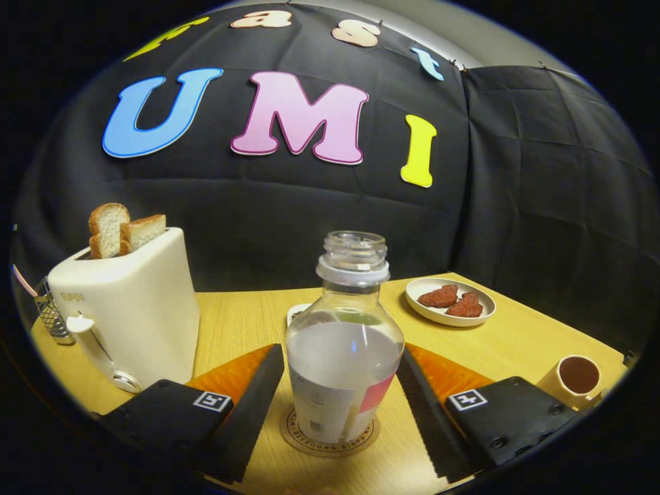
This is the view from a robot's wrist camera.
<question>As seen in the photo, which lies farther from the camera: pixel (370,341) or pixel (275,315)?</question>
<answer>pixel (275,315)</answer>
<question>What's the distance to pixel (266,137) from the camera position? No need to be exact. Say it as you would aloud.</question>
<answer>eighteen inches</answer>
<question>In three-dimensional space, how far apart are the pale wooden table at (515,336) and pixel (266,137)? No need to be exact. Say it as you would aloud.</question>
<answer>twenty-eight inches</answer>
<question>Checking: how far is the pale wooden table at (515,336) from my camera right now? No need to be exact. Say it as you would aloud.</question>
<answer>eleven inches</answer>
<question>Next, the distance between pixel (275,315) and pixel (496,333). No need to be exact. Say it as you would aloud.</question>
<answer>sixteen inches</answer>
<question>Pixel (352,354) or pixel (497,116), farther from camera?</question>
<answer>pixel (497,116)</answer>
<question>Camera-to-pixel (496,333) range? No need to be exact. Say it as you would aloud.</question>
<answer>twelve inches</answer>
